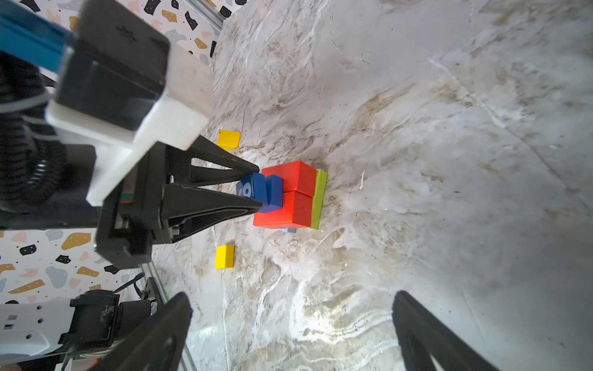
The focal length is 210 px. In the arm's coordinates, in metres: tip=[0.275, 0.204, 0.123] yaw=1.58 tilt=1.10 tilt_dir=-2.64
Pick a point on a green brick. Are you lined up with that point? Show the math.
Green brick: at (322, 175)
Where the gripper would land if lowered vertically: (381, 294)
Gap right in the picture ≈ -0.039 m
Gap up in the picture ≈ 0.109 m
Picture right, in the arm's axes = (cos(yaw), sin(yaw)) = (cos(1.58), sin(1.58)) = (-0.009, 1.000)
Picture up, in the arm's axes = (-sin(yaw), cos(yaw)) = (-1.000, -0.009)
Move = gap right * picture right + gap up * picture up = -0.039 * (-0.009, 1.000) + 0.109 * (-1.000, -0.009) = (-0.109, -0.040) m
Goal = tip + move = (0.275, 0.204) + (-0.109, -0.040) = (0.166, 0.164) m
Distance to move = sqrt((-0.109)^2 + (-0.040)^2) = 0.116 m
Lined up (within 0.02 m)? 0.116 >= 0.02, so no
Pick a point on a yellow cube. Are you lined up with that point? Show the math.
Yellow cube: at (225, 251)
Where the gripper would land if lowered vertically: (381, 294)
Gap right in the picture ≈ -0.216 m
Gap up in the picture ≈ 0.051 m
Picture right, in the arm's axes = (cos(yaw), sin(yaw)) = (cos(1.58), sin(1.58)) = (-0.009, 1.000)
Picture up, in the arm's axes = (-sin(yaw), cos(yaw)) = (-1.000, -0.009)
Move = gap right * picture right + gap up * picture up = -0.216 * (-0.009, 1.000) + 0.051 * (-1.000, -0.009) = (-0.049, -0.216) m
Goal = tip + move = (0.275, 0.204) + (-0.049, -0.216) = (0.226, -0.012) m
Distance to move = sqrt((-0.049)^2 + (-0.216)^2) = 0.221 m
Lined up (within 0.02 m)? 0.221 >= 0.02, so no
